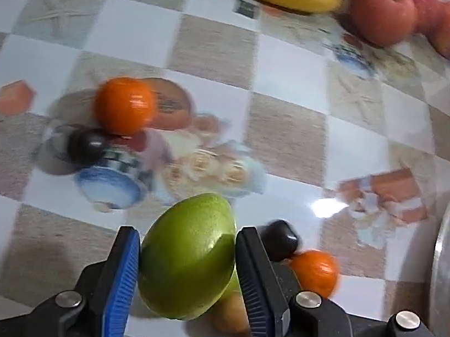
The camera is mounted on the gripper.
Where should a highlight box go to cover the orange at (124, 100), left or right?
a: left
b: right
a
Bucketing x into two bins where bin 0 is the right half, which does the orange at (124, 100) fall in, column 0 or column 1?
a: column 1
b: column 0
a
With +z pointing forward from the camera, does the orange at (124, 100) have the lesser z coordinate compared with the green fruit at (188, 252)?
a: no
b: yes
a
